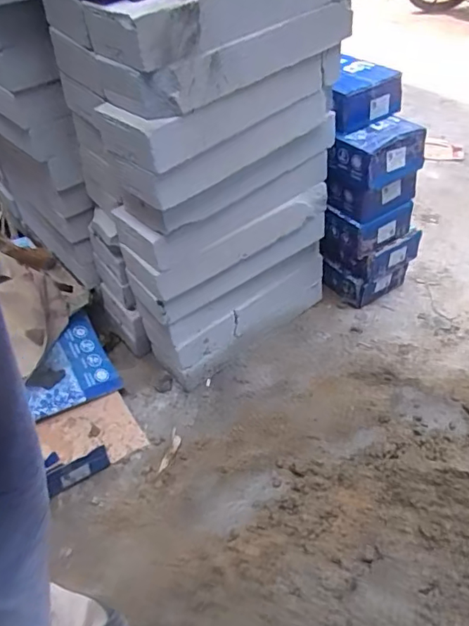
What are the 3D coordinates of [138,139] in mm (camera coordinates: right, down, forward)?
(-191, -350, 1058)

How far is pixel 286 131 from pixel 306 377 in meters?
0.736

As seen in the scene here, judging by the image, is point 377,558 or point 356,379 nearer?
point 377,558

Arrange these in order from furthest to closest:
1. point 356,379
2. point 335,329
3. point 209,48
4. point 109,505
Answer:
1. point 335,329
2. point 356,379
3. point 109,505
4. point 209,48

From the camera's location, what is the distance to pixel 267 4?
41.49 inches

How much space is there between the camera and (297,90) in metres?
1.242

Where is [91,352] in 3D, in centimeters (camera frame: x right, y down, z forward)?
(-44.3, 11.8, 167.7)

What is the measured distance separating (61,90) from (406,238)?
109.2cm

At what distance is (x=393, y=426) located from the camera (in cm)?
145.2

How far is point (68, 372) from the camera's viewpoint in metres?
1.618

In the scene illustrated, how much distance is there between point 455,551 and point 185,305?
0.862 meters

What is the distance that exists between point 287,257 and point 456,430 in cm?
66.5

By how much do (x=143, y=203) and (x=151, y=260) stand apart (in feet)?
0.501

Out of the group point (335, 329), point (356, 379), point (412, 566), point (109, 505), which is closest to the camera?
point (412, 566)

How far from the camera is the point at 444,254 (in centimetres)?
198.1

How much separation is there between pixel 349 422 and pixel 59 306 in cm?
93.5

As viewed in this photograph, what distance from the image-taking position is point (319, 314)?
181.7cm

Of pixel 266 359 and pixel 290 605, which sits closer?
pixel 290 605

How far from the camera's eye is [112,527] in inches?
53.51

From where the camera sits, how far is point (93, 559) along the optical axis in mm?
1299

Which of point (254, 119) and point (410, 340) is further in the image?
point (410, 340)

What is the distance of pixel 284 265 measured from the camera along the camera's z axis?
1598 mm

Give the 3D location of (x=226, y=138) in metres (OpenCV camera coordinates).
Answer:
(-0.017, -0.392, 1.174)
